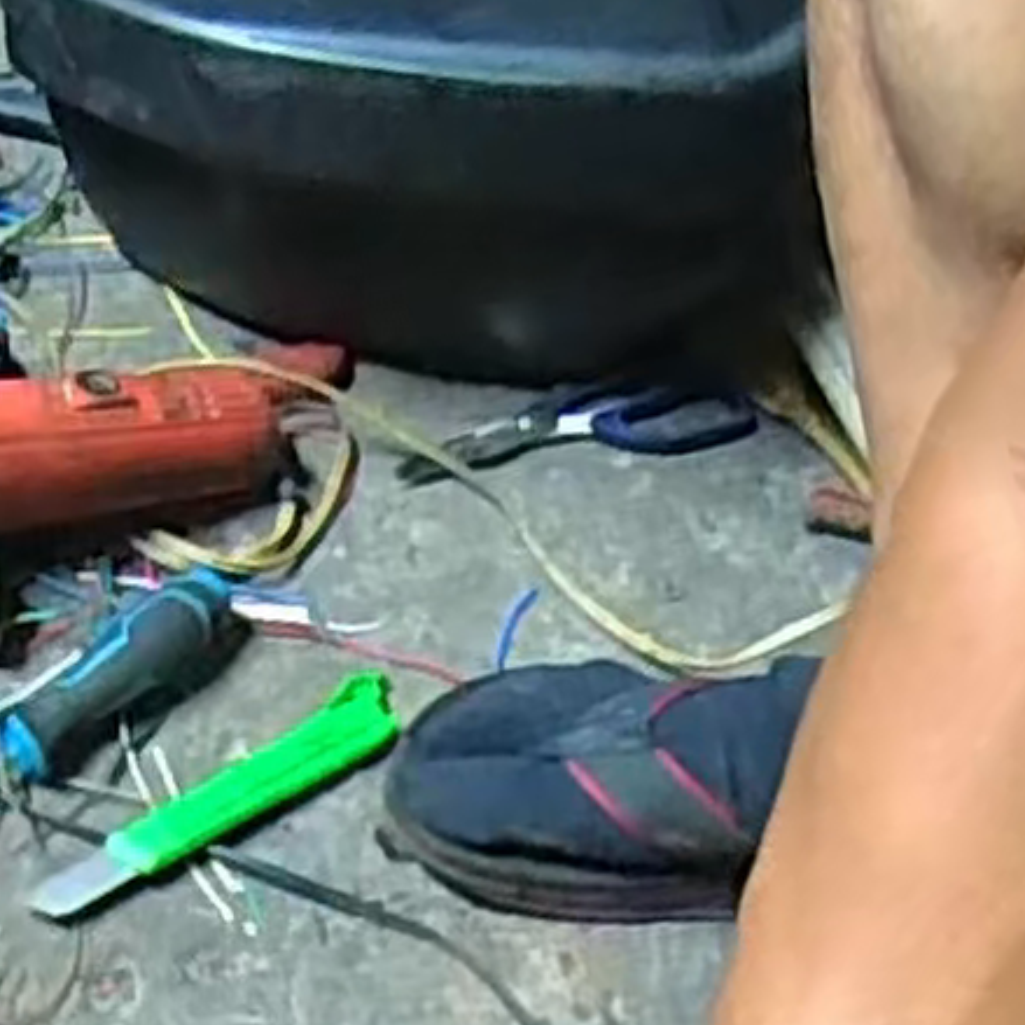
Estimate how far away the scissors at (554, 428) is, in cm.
85.4
